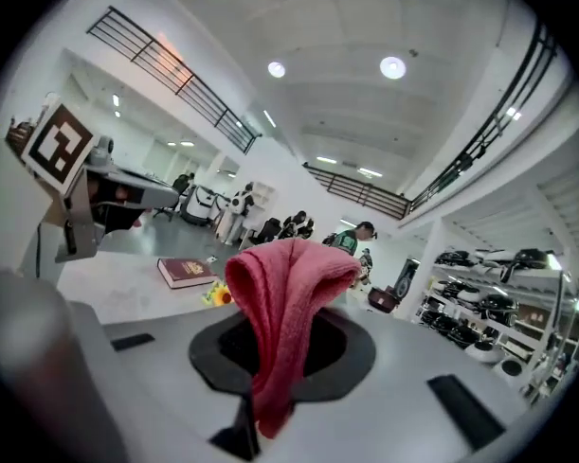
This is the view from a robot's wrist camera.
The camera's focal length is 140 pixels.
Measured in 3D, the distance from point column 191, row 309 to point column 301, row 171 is 3.94 m.
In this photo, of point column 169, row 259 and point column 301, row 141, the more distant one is point column 301, row 141.
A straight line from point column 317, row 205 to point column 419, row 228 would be 2.59 m long.
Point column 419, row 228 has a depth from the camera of 2.75 m.
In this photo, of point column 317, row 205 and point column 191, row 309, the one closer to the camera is point column 191, row 309.
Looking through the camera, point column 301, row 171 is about 3.78 m away.
